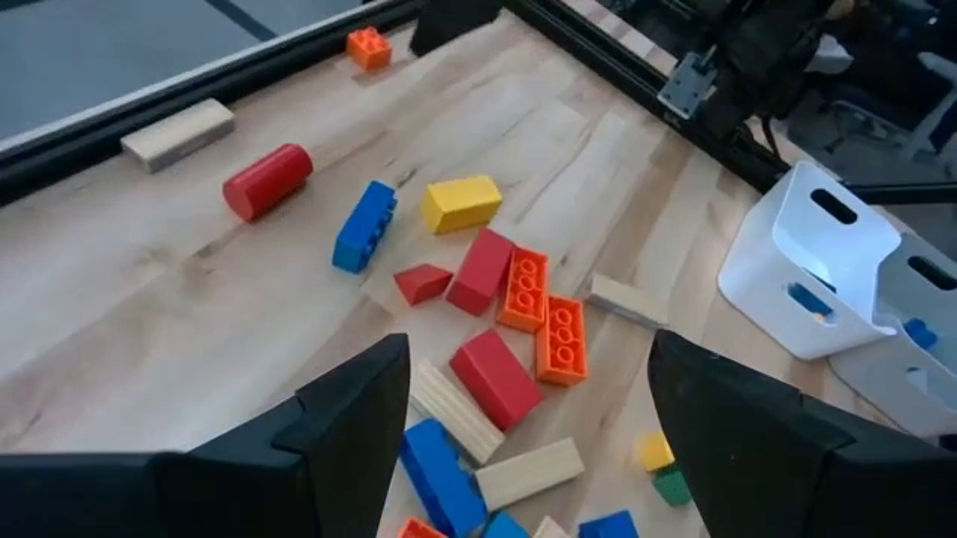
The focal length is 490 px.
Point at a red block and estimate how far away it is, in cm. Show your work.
Location: (497, 380)
Opposite edges: (468, 342), (524, 416)
Span in pixels = √((524 − 468)² + (416 − 342)²) = 93 px
Physical span ≈ 6.0 cm
Depth = focal length × physical span ÷ span in pixels = 490 × 6.0 ÷ 93 = 31.6 cm
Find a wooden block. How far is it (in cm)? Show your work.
Location: (513, 478)
Opposite edges: (522, 455), (537, 492)
Span in pixels = √((537 − 522)² + (492 − 455)²) = 40 px
Physical span ≈ 2.4 cm
Depth = focal length × physical span ÷ span in pixels = 490 × 2.4 ÷ 40 = 29.4 cm
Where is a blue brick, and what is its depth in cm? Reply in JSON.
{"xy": [450, 498], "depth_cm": 26.8}
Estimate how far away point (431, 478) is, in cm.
26.9
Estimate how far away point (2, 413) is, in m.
0.243
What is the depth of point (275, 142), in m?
0.395
